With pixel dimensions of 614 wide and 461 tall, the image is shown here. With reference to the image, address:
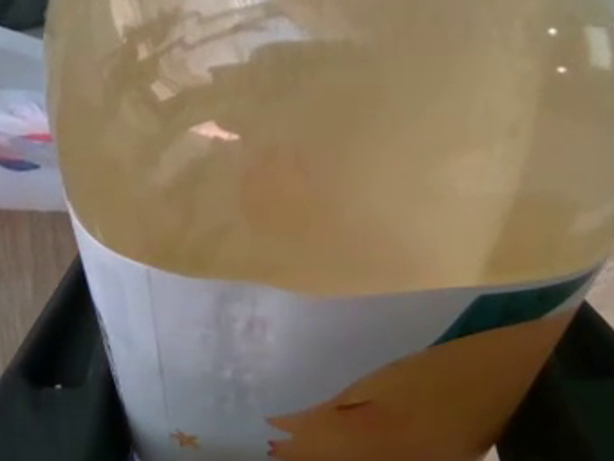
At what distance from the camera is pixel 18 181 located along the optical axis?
21.0cm

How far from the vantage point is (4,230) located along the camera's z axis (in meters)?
0.223

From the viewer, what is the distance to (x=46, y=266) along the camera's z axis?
0.232 meters

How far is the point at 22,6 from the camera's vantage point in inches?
10.09

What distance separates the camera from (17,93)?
0.191 meters

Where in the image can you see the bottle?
[371, 183]

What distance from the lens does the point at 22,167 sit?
0.208 m
